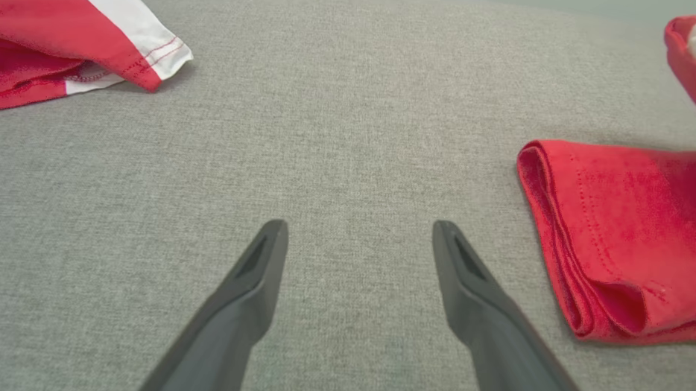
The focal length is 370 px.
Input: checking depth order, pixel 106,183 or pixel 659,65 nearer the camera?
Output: pixel 106,183
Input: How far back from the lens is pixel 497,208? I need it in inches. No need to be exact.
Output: 7
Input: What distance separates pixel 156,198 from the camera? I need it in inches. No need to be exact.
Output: 6
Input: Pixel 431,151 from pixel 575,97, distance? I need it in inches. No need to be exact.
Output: 5
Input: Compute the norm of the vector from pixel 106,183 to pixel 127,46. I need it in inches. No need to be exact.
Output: 3
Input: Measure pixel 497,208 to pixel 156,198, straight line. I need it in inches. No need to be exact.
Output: 6
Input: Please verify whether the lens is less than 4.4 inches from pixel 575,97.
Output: no
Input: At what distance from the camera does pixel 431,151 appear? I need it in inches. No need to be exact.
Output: 8
